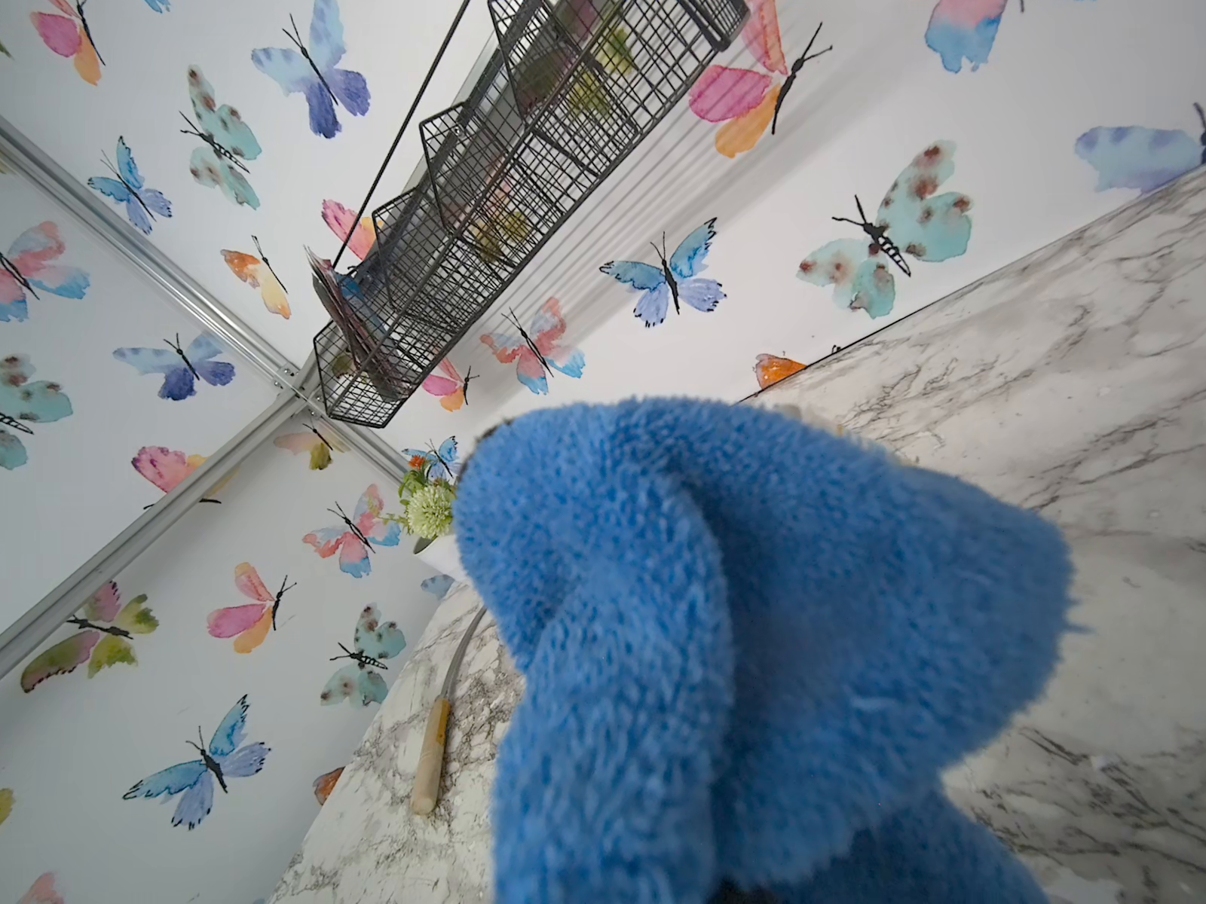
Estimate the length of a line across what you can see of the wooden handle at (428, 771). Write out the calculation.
Physical size ≈ 11.7 cm
Opposite edges: (422, 815), (439, 697)
Size in pixels = √((439 − 422)² + (815 − 697)²) = 119 px
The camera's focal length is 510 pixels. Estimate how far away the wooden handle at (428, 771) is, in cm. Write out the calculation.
Distance from the camera = focal length × physical size ÷ size in pixels = 510 × 11.7 ÷ 119 = 50.1 cm
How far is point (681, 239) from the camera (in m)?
0.53
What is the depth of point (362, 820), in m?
0.56
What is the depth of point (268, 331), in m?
0.81
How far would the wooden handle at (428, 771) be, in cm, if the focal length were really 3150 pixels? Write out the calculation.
Distance from the camera = focal length × physical size ÷ size in pixels = 3150 × 11.7 ÷ 119 = 309.7 cm
